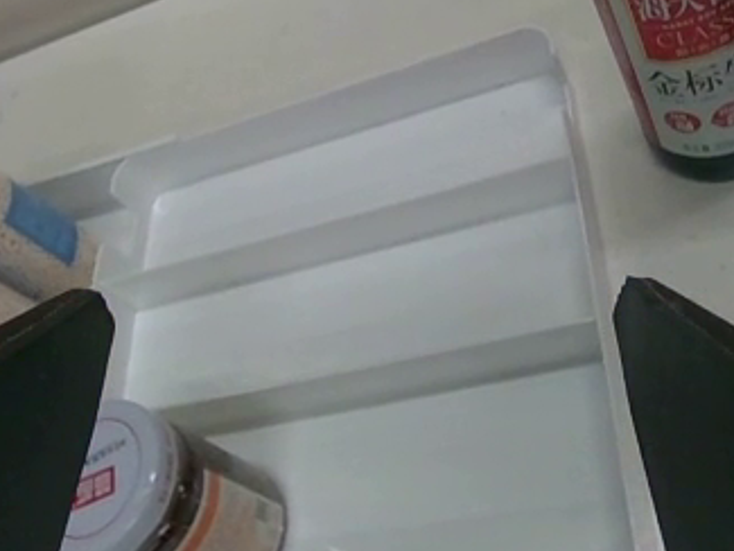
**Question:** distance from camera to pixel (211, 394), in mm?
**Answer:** Roughly 459 millimetres.

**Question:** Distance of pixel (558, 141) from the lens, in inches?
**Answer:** Roughly 16.9 inches.

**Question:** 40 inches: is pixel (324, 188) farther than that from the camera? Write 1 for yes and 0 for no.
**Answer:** 0

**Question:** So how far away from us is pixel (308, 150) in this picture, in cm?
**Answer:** Roughly 50.5 centimetres.

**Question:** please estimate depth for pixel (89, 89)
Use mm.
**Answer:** Roughly 642 millimetres.

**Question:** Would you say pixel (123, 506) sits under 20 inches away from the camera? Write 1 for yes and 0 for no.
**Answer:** 1

